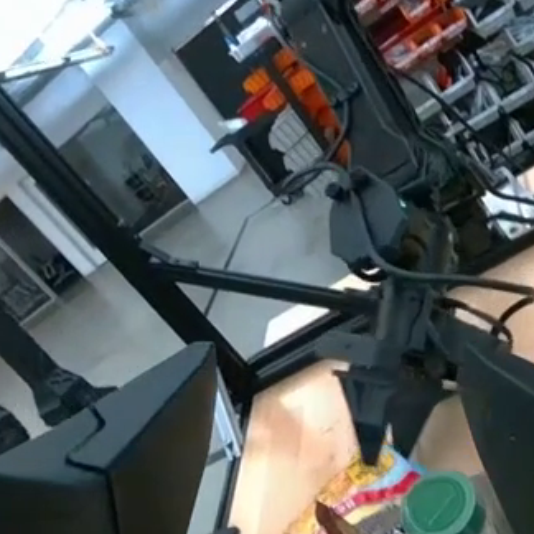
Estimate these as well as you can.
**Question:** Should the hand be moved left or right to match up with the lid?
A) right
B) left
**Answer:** A

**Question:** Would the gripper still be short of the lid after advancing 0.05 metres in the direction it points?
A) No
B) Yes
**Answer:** B

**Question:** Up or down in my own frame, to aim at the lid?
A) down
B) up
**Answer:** A

